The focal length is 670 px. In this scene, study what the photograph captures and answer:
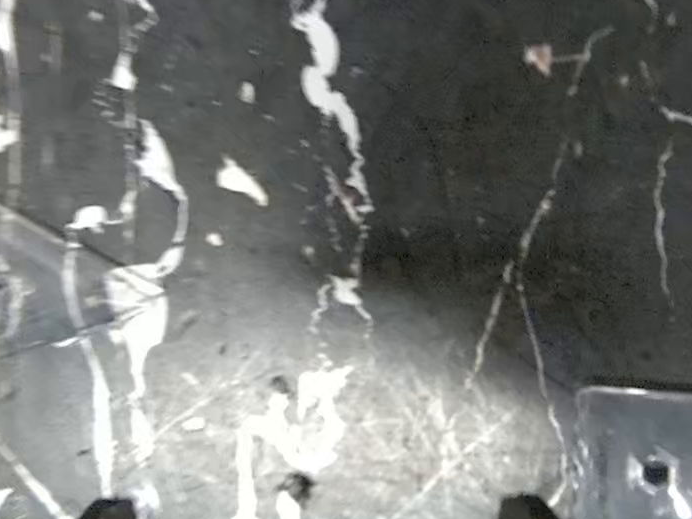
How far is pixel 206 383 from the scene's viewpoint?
14.9 centimetres

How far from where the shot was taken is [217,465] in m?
0.154

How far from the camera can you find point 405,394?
0.139 metres

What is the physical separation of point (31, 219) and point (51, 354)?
0.097 ft

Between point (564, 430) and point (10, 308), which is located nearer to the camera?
point (564, 430)

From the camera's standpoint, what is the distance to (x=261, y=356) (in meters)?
0.144

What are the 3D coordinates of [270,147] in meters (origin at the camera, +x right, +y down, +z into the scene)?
(-0.015, -0.021, 0.131)

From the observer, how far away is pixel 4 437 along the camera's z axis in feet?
0.546

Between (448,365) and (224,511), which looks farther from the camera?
(224,511)

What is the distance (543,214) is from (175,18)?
3.12 inches

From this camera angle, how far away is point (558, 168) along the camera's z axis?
12.1 centimetres

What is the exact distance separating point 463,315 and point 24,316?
99 millimetres

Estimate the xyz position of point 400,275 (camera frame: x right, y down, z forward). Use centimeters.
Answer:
(1.0, 0.2, 13.3)

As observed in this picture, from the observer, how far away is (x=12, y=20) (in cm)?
13.7

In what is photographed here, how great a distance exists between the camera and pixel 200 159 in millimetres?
136

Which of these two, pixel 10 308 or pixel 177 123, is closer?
pixel 177 123

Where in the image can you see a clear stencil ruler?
(674, 477)

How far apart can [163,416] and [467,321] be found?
2.77 inches
